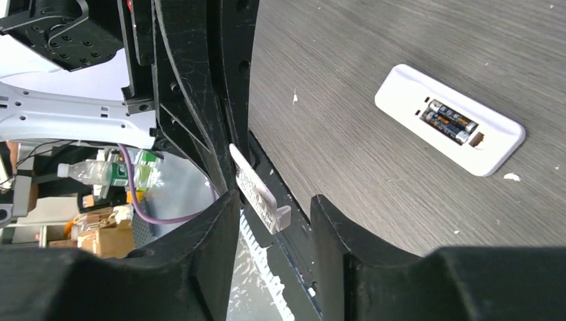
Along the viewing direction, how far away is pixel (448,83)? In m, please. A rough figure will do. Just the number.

0.28

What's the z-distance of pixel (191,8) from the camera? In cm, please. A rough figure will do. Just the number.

14

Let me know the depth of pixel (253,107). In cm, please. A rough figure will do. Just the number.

52

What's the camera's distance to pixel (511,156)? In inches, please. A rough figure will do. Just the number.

9

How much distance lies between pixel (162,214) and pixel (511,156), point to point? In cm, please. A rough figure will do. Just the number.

77

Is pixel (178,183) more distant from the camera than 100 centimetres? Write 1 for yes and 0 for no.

0

